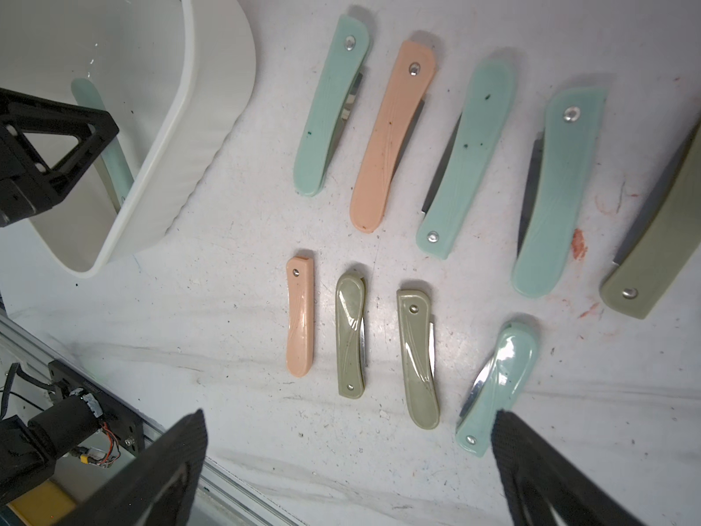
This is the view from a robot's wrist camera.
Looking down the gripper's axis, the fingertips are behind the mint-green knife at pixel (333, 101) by 13.6 cm.
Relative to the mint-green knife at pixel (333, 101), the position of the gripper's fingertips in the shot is lower.
